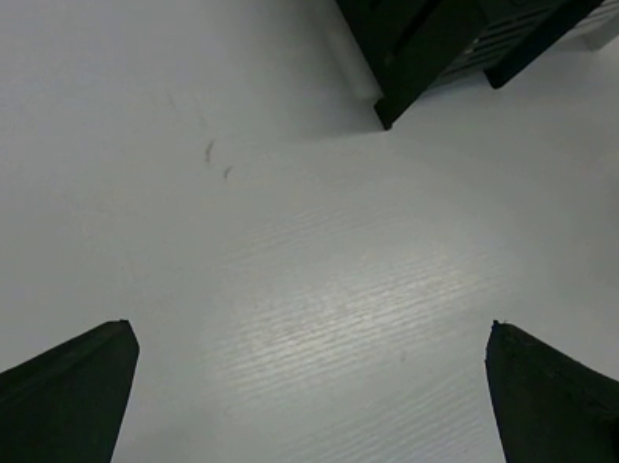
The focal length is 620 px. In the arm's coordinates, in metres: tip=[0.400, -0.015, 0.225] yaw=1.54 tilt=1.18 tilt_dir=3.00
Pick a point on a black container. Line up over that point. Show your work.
Black container: at (429, 18)
Going straight down, the gripper lands at: (217, 402)
Error right in the picture ≈ 0.096 m
Error up in the picture ≈ 0.201 m
Picture right, in the arm's axes = (cos(yaw), sin(yaw)) = (cos(1.54), sin(1.54)) = (0.031, 1.000)
Picture up, in the arm's axes = (-sin(yaw), cos(yaw)) = (-1.000, 0.031)
Move = error right · picture right + error up · picture up = 0.096 · (0.031, 1.000) + 0.201 · (-1.000, 0.031) = (-0.198, 0.102) m
New position = tip + move = (0.400, -0.015) + (-0.198, 0.102) = (0.202, 0.087) m
Distance to move = √((-0.198)² + 0.102²) = 0.223 m
Lined up already (within 0.02 m)? 0.223 ≥ 0.02, so no
